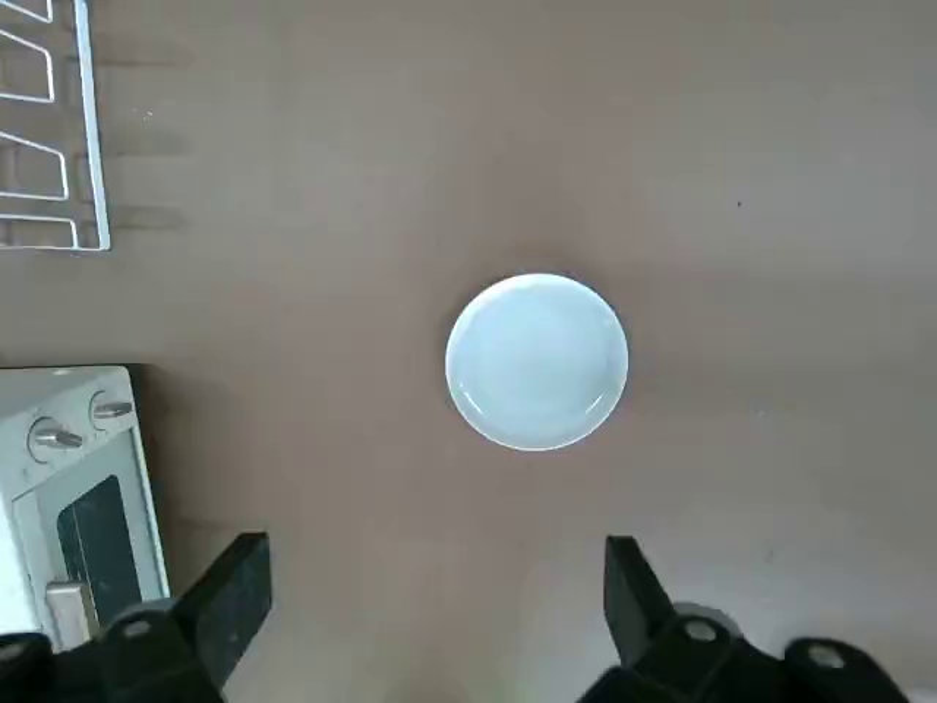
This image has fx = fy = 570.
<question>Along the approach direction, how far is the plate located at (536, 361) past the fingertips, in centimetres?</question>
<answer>Something like 44.3 cm.</answer>
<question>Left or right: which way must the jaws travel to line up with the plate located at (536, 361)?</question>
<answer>Right.</answer>
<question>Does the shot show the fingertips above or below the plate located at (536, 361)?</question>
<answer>The fingertips appear below the plate located at (536, 361) in the shot.</answer>
